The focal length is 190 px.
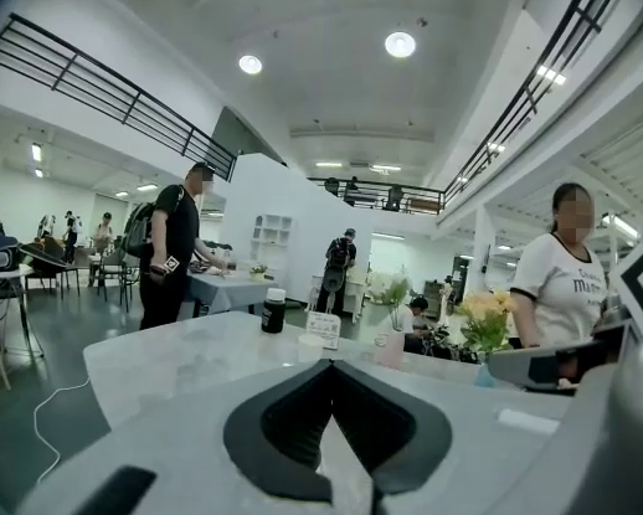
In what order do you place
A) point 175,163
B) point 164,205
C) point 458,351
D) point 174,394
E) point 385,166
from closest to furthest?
1. point 174,394
2. point 164,205
3. point 458,351
4. point 175,163
5. point 385,166

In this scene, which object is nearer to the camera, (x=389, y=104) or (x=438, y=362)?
(x=438, y=362)

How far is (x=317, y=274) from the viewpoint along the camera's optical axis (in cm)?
382.0

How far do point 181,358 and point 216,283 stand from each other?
1.00 m

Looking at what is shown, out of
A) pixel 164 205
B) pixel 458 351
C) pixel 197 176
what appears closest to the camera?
pixel 164 205

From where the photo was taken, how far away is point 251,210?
4.25 metres

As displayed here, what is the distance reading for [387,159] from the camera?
5.87 metres

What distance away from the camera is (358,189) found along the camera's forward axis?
5.43 m

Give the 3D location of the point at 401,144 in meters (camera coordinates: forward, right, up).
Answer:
(5.268, 2.522, 3.680)

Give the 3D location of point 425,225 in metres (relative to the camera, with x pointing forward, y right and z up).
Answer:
(4.802, 2.892, 0.937)

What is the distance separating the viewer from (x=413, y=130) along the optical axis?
4816mm

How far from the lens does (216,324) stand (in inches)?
24.34

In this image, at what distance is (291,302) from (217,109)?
514.9 cm

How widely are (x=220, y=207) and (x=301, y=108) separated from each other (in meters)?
3.79

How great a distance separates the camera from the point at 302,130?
19.593ft

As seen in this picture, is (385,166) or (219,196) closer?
(219,196)

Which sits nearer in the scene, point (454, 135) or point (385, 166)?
point (454, 135)

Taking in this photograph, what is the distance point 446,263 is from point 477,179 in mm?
3133

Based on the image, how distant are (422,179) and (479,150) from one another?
3.04m

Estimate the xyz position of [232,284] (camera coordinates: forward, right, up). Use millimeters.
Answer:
(1330, -666, -199)

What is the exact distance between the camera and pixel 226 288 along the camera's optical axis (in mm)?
1258

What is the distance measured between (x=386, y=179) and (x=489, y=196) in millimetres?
4237

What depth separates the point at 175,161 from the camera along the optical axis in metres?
3.15
